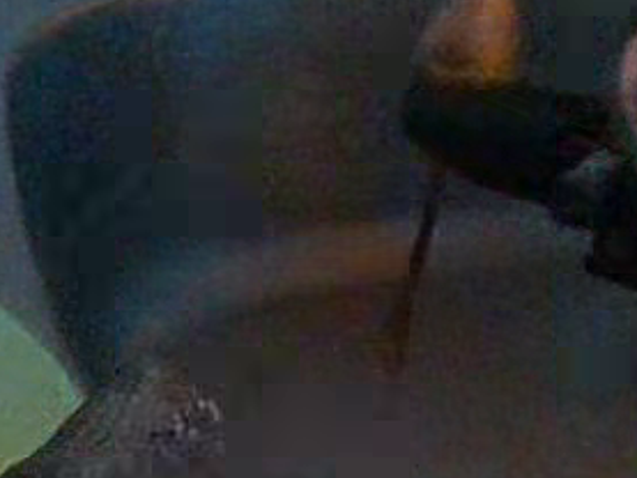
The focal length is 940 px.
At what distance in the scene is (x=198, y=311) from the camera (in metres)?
0.495

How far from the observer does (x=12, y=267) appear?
258 mm

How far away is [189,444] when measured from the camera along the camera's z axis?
0.097 metres

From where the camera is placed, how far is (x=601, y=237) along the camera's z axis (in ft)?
0.813

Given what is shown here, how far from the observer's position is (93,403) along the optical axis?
0.299 feet

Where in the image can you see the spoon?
(467, 33)

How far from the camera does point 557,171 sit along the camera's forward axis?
25.7 centimetres

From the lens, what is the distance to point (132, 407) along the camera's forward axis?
0.090m

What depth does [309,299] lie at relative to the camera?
1.702ft
